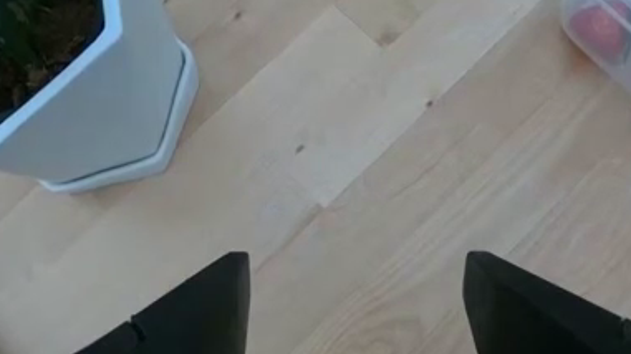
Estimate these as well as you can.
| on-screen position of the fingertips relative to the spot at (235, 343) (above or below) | above |
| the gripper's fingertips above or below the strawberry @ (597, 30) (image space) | below |
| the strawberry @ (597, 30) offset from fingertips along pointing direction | 21 cm |
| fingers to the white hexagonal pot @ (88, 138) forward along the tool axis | 15 cm |
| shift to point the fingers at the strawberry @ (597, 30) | right: 15 cm / up: 4 cm |
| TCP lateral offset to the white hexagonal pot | left: 12 cm |
